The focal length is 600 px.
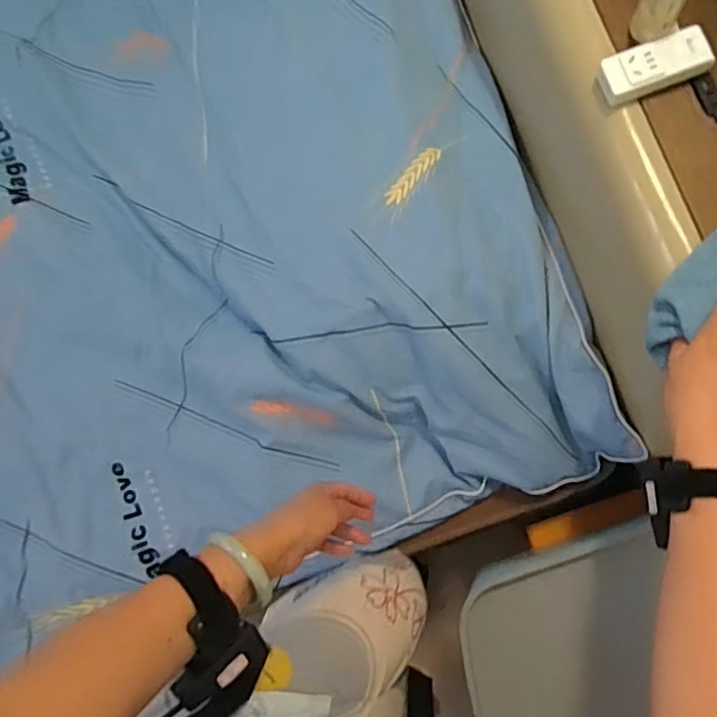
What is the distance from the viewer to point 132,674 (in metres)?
0.404

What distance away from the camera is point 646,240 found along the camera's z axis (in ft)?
1.672

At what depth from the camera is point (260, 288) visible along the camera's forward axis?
0.728 metres

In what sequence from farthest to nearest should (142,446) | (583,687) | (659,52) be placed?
1. (142,446)
2. (583,687)
3. (659,52)

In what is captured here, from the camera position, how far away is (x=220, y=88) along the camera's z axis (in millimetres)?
766

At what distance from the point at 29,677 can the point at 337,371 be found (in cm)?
40.8

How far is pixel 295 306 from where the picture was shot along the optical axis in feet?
2.308

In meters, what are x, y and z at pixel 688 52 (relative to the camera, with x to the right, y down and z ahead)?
(0.284, -0.262, 0.485)

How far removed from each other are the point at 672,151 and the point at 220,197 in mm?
507

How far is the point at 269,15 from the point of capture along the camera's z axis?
28.95 inches

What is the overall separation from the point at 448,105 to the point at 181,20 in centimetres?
37.4

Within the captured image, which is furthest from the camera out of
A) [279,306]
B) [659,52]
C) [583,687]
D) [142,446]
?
[142,446]

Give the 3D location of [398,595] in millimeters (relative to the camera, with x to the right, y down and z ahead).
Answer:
(46, 256, 644)

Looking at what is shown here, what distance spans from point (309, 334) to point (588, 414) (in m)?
0.343

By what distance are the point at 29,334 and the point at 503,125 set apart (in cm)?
68.1

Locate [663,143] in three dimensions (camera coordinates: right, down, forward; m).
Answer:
(0.268, -0.189, 0.499)

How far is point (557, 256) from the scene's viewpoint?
0.685 meters

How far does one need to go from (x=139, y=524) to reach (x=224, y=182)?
437mm

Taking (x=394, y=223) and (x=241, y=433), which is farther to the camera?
(x=241, y=433)

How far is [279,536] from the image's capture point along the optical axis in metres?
0.497

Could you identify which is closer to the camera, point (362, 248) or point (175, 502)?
point (362, 248)

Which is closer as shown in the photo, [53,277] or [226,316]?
[226,316]

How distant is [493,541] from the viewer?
3.883ft
